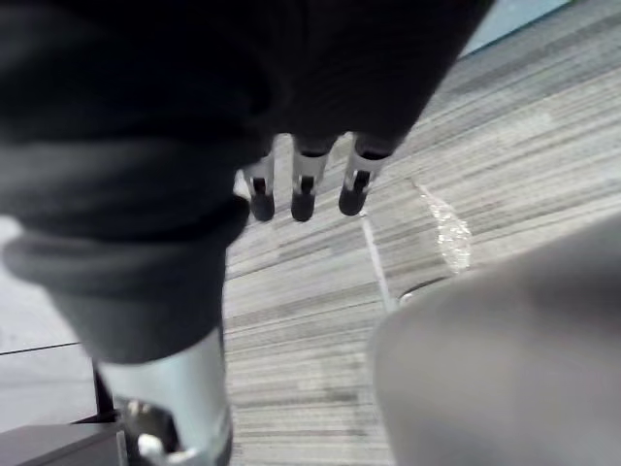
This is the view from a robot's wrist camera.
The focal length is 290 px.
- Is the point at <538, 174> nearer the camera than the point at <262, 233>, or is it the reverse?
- The point at <538, 174>
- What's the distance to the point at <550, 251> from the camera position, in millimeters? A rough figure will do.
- Around 153 mm
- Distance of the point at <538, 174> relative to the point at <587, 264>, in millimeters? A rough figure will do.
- Around 419 mm
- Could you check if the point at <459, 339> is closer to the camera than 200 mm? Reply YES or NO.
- YES
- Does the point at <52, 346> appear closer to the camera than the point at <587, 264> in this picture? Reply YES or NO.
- NO
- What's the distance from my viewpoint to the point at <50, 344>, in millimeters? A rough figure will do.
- Around 794 mm
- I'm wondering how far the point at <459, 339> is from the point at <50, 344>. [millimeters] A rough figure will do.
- Around 1028 mm
